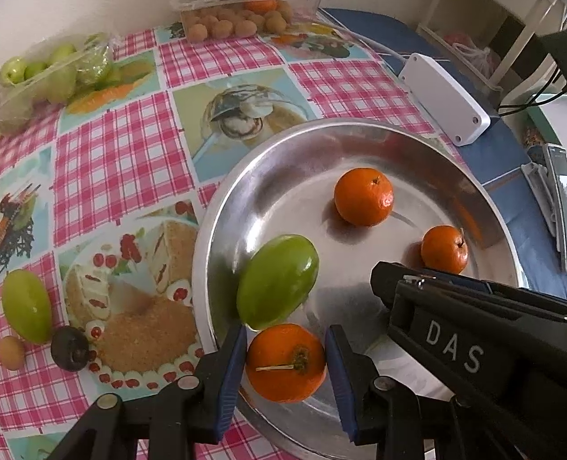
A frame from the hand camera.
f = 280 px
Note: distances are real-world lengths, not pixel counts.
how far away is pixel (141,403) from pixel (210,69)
Approximately 28.3 cm
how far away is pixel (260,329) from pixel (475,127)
Approximately 27.3 cm
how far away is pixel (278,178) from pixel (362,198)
Approximately 5.6 cm
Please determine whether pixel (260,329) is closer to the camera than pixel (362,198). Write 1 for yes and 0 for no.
1
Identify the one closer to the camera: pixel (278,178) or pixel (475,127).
Pixel (278,178)
